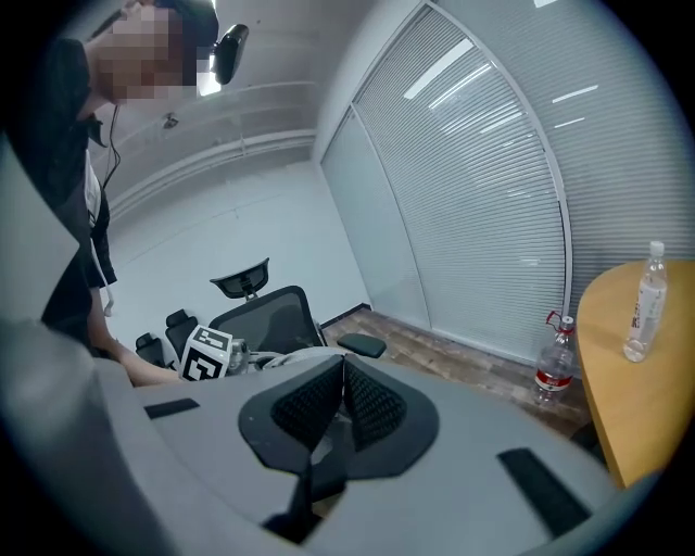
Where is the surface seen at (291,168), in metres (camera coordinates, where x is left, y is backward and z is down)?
(0.879, -2.157, -1.614)

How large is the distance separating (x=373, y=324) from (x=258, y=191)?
2.457 m

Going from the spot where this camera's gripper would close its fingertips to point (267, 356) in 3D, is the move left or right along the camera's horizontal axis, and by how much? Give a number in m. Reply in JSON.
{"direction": "left", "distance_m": 0.143}

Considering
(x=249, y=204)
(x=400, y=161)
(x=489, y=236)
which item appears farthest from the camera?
(x=249, y=204)

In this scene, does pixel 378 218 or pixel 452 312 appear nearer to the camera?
pixel 452 312

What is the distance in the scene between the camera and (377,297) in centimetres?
229.3

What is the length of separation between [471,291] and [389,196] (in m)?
1.053

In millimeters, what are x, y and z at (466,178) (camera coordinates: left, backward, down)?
(-695, -769, -575)

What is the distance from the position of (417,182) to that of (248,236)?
6.900 ft

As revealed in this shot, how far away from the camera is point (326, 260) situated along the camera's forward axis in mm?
2389

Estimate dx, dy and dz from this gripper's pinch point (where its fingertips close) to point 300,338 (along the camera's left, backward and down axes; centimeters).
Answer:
(25.3, -70.8, 28.1)

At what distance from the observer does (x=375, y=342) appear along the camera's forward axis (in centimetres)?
56.5

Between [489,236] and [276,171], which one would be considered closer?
[489,236]

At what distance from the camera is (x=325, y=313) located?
2.435 metres

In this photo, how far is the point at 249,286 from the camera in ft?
2.701

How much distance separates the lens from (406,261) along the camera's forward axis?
1529 mm

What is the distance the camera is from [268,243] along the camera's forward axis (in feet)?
6.882

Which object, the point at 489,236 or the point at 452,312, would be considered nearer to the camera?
the point at 489,236

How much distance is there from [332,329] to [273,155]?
110.65 inches

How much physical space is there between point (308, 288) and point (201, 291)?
4.945 ft

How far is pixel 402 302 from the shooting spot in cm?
182.3

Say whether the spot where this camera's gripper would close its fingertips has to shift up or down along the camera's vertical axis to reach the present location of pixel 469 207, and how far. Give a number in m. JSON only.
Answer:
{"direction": "up", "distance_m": 0.468}

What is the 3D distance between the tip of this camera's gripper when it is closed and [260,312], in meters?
0.806

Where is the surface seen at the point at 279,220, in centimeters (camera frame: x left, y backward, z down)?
(98.2, -213.9, -76.2)

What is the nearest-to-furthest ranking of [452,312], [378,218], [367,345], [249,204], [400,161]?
[367,345]
[400,161]
[452,312]
[378,218]
[249,204]

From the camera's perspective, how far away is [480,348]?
1.057 meters

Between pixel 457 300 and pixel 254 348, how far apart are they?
1418 millimetres
